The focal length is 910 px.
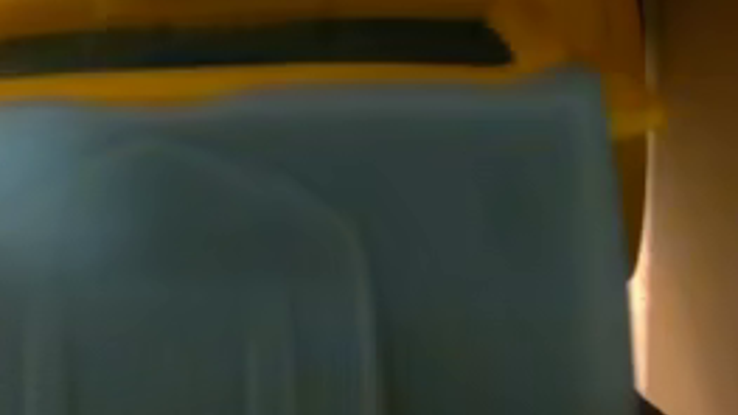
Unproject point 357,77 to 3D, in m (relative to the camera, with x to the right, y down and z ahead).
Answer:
(-0.001, -0.009, 0.064)

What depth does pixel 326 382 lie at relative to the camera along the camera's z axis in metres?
0.063

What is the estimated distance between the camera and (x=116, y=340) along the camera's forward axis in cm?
6.1

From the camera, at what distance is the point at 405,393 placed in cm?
6.4

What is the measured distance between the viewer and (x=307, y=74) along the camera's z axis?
0.064 metres

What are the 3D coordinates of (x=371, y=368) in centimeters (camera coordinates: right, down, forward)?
(0.0, 1.1, 6.3)

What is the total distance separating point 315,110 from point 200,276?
0.045 ft

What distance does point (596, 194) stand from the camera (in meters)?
0.064

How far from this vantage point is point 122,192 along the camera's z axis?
0.060 meters

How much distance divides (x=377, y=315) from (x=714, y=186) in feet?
0.291

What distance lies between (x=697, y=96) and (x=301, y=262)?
0.092 metres

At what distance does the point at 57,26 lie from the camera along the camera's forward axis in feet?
0.239

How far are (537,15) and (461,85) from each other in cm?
1.8

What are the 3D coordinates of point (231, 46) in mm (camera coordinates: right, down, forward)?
(-12, -14, 75)

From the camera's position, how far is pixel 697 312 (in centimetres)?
14.2

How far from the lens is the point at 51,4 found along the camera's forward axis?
0.238 feet
